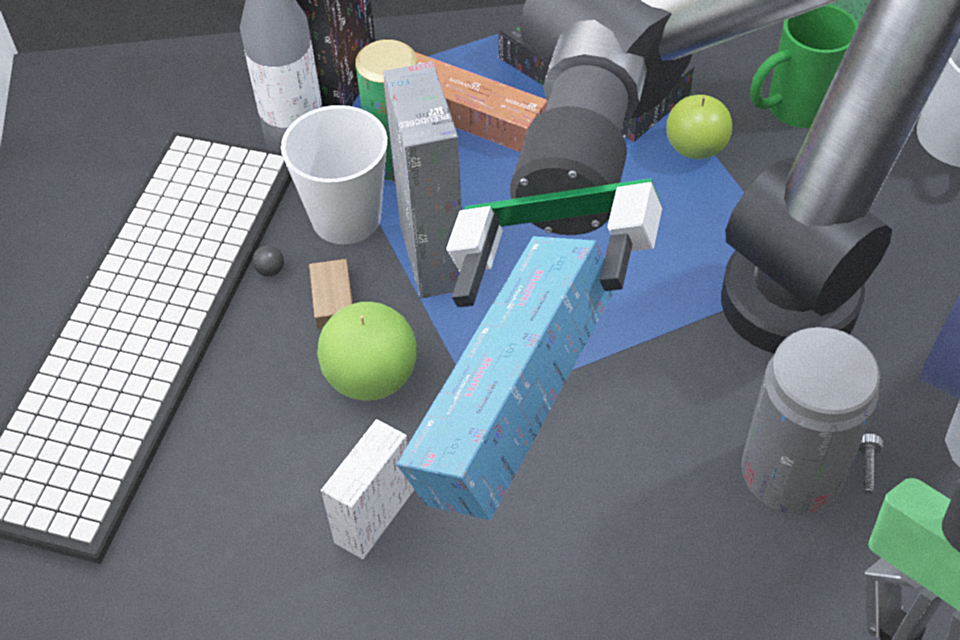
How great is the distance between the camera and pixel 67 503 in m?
0.995

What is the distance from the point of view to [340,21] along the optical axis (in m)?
1.187

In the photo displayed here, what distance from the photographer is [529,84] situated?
1285mm

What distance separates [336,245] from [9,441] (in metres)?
0.328

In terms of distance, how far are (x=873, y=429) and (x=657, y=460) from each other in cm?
17.8

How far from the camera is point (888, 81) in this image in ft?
2.983

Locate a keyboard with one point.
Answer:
[133, 344]

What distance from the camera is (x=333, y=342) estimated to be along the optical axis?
1.019 metres

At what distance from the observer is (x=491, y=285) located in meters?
1.134

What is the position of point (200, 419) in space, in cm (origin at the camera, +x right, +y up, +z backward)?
(-23.1, -8.2, -105.8)

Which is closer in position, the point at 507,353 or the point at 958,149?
the point at 507,353

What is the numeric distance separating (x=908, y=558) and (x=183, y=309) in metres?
0.649

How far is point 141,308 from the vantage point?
1109 mm

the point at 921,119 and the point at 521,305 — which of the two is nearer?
the point at 521,305

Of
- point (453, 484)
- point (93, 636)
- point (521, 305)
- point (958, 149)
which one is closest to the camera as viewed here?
point (453, 484)

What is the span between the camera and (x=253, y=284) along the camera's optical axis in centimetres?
114.2

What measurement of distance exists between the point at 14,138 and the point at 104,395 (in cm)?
34.8

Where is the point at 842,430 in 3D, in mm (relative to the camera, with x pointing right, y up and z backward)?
(252, -77, -889)
